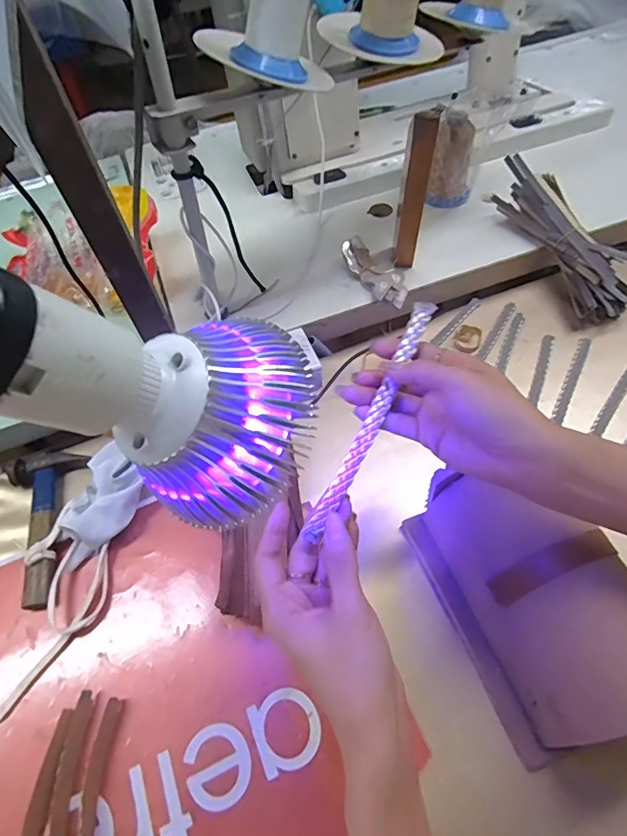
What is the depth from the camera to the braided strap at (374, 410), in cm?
32.3
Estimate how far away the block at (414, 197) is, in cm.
53.2
